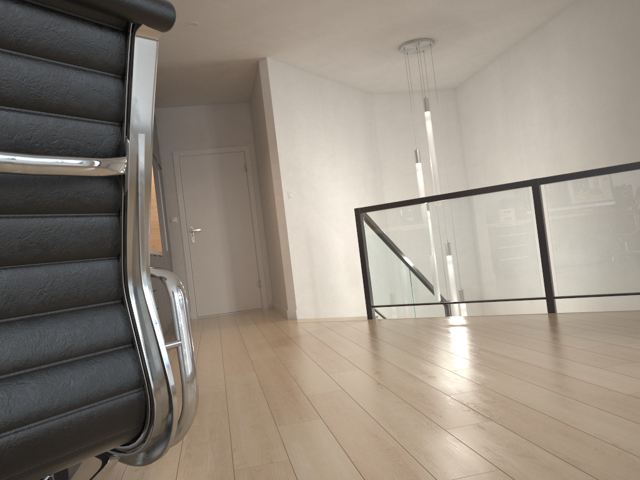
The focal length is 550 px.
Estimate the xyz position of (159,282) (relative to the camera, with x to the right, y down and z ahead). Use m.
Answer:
(-1.48, 0.39, 5.11)

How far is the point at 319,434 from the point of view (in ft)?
6.58

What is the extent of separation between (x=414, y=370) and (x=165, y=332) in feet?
11.5

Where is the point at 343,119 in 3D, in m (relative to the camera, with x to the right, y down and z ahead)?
(0.29, -1.49, 6.84)

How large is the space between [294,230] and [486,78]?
326 cm

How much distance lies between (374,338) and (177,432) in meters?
3.23

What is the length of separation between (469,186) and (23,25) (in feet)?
24.8

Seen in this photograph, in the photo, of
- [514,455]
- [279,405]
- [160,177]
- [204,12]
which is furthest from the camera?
[160,177]

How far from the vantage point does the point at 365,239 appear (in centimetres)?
498

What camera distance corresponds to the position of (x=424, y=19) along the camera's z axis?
521 centimetres

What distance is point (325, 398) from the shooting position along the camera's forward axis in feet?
8.16

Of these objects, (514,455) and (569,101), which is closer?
(514,455)

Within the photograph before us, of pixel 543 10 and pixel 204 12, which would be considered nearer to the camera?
pixel 204 12

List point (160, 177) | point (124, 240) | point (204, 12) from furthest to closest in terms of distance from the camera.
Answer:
point (160, 177), point (204, 12), point (124, 240)

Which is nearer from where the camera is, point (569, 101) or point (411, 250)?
point (411, 250)

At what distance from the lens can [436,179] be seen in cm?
566

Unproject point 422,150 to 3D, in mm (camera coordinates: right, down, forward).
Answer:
(1422, -1232, 7667)

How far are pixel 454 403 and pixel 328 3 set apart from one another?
360 centimetres

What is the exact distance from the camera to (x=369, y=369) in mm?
2971

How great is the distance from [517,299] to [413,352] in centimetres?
137

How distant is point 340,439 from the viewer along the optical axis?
76.2 inches

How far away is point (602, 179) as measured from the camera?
3.88 metres

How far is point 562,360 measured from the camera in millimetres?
2661
